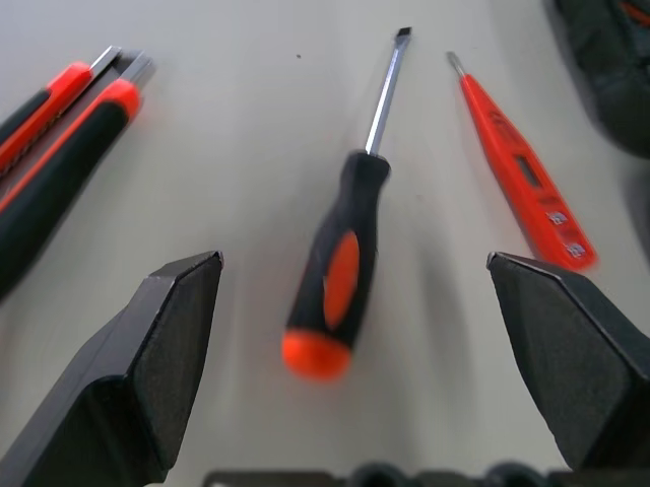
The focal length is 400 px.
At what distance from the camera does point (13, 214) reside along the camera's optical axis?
109mm

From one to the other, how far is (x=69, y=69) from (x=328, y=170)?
0.096 m

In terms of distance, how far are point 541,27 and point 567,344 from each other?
0.661 feet

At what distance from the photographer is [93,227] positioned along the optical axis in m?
0.126

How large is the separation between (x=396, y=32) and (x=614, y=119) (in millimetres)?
105

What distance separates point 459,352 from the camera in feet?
0.407

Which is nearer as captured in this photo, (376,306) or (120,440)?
(120,440)

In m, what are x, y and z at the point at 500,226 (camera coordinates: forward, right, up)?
(0.151, 0.066, 0.007)

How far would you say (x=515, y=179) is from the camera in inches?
5.96

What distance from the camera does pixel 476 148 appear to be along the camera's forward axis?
0.537ft

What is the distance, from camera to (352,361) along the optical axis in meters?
0.117

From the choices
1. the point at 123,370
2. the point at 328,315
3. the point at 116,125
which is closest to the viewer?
the point at 123,370

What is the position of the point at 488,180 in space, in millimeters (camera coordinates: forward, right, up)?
(159, 64, 26)

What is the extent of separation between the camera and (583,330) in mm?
67

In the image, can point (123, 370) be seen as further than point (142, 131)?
No

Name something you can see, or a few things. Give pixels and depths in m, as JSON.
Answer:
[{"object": "slim orange pen-like tester", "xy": [518, 167], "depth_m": 0.154}, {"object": "utility knife", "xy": [56, 156], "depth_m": 0.120}, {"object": "screwdriver", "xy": [345, 259], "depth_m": 0.115}]

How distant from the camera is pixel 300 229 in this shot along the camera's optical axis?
131mm

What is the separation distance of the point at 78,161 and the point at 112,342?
0.278ft
